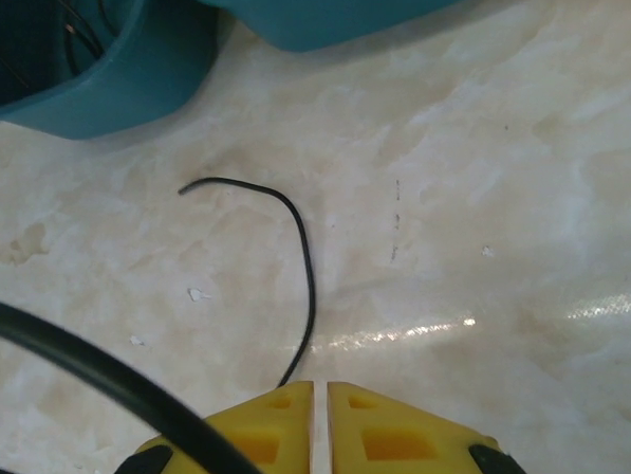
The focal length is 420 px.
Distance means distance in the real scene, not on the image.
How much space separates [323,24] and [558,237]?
139 mm

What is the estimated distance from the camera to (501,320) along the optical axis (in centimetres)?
16.9

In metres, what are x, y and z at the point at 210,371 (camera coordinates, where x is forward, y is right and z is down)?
(0.221, -0.056, 0.072)

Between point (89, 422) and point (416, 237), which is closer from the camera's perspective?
point (416, 237)

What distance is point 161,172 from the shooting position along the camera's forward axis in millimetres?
260

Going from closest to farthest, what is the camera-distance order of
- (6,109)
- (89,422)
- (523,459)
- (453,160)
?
(523,459) < (453,160) < (6,109) < (89,422)

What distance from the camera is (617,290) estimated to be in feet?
0.51

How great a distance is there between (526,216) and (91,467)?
275 millimetres

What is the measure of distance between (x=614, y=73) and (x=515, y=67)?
0.124 feet

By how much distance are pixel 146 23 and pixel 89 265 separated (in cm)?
15.8

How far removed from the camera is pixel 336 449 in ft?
0.21

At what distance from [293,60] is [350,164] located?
0.239 ft

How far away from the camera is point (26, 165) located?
12.53 inches

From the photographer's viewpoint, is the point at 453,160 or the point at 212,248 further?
the point at 212,248

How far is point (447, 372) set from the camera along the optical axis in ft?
0.57

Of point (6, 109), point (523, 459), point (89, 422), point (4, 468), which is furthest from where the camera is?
point (4, 468)

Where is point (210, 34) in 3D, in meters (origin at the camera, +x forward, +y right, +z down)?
(0.247, -0.062, -0.120)

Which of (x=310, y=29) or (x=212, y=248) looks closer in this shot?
(x=310, y=29)

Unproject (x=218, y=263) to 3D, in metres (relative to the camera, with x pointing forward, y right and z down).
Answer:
(0.231, -0.054, 0.015)

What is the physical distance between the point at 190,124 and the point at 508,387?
0.22 metres

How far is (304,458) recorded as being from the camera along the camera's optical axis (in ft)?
0.20

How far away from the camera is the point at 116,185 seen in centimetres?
27.4

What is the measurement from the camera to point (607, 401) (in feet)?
0.49
